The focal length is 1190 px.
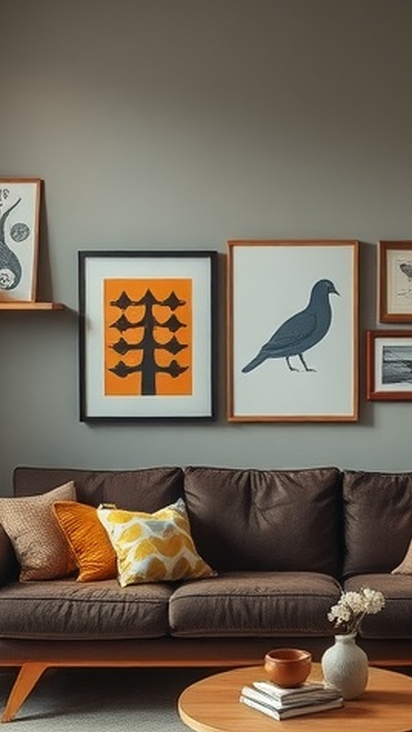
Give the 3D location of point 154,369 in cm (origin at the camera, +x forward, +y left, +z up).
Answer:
(514, 22, -2)

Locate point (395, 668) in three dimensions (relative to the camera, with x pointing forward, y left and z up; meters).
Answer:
(4.32, -0.70, -1.11)

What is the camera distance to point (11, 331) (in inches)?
204

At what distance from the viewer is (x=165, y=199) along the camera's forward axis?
5140 mm

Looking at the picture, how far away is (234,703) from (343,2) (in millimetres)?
3105

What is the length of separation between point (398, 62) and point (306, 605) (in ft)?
7.78

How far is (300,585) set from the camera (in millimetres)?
4281

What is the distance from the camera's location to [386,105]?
509 centimetres

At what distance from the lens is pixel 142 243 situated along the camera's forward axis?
16.9 feet

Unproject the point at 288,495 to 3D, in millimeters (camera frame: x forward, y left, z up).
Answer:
(4765, -330, -522)

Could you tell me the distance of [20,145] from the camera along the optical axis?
519 cm

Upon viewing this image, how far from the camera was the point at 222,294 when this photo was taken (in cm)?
512

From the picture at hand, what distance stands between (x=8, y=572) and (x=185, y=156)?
6.21 ft

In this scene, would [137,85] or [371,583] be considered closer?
[371,583]

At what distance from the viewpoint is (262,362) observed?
5.10m

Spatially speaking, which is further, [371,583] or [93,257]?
[93,257]

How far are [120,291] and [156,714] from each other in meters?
1.80

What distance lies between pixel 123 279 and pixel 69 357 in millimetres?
411

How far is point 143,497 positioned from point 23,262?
3.76 ft

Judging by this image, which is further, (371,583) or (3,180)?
(3,180)

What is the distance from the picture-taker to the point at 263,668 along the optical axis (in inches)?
147
